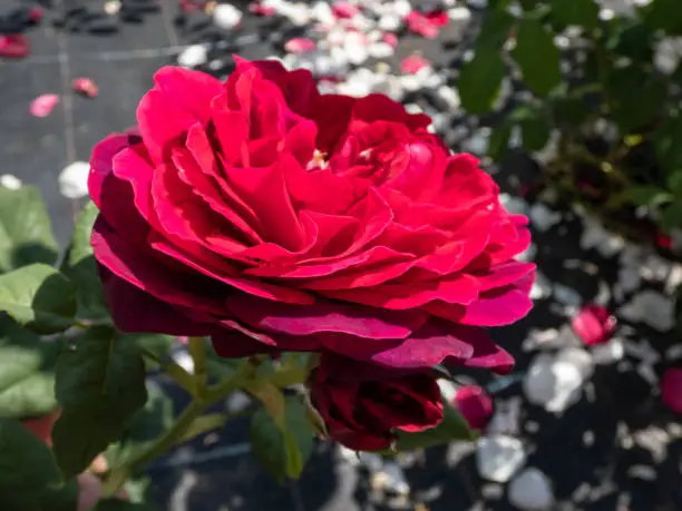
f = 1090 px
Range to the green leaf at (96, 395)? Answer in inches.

11.8

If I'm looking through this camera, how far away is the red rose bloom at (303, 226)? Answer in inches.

9.8

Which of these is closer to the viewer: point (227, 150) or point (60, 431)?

point (227, 150)

